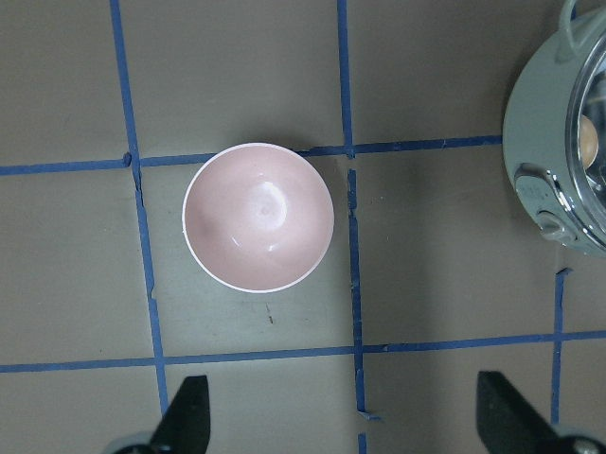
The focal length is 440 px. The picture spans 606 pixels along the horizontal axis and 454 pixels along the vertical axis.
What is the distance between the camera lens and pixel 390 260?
19.90 inches

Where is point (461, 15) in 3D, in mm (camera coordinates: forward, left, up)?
(462, -163, 223)

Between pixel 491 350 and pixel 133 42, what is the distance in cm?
53.6

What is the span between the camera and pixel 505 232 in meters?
0.500

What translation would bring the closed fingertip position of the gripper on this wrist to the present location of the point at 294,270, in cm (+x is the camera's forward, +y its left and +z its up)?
(30.4, 2.5, 1.1)

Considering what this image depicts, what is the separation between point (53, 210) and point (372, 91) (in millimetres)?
380

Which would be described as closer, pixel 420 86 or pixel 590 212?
pixel 590 212

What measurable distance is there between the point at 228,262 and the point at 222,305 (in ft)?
0.237

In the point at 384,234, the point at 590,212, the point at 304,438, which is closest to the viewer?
the point at 590,212

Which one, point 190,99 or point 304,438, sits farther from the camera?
point 304,438

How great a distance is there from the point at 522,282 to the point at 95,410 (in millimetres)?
536

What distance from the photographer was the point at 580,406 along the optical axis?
0.536 meters

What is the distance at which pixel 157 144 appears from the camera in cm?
48.3

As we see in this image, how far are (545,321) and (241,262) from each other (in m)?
0.364

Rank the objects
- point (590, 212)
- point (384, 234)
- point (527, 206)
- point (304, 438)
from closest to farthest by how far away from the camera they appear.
point (590, 212)
point (527, 206)
point (384, 234)
point (304, 438)

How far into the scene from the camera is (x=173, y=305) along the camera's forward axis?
0.514 m

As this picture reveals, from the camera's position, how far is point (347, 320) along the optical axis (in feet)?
1.697

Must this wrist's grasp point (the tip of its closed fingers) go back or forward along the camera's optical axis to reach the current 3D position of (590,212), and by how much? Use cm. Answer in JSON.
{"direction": "forward", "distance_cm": 21.4}

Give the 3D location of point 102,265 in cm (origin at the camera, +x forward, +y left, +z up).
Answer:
(50.5, 23.6, -4.5)

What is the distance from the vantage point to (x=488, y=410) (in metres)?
0.137

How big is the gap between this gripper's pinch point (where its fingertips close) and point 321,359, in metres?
0.379

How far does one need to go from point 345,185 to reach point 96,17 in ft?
1.047

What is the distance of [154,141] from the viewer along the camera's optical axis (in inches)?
18.98

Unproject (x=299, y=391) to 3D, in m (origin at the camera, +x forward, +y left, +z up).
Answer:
(0.533, 0.009, -0.201)

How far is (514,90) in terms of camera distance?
17.55 inches

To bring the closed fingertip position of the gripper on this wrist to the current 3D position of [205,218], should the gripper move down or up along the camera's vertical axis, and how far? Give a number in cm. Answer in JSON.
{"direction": "up", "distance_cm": 6.7}
